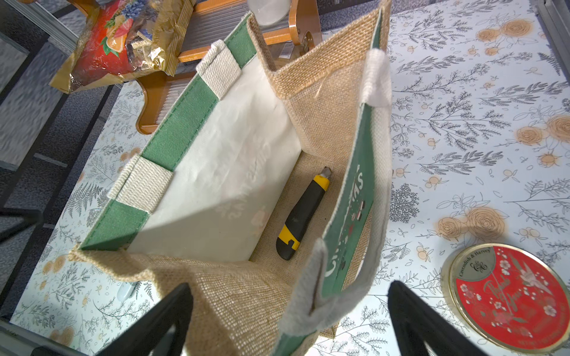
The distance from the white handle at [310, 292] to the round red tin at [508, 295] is twenty-seven centimetres.
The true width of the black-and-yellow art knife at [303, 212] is four centimetres.
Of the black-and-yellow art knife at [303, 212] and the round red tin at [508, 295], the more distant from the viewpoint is the black-and-yellow art knife.
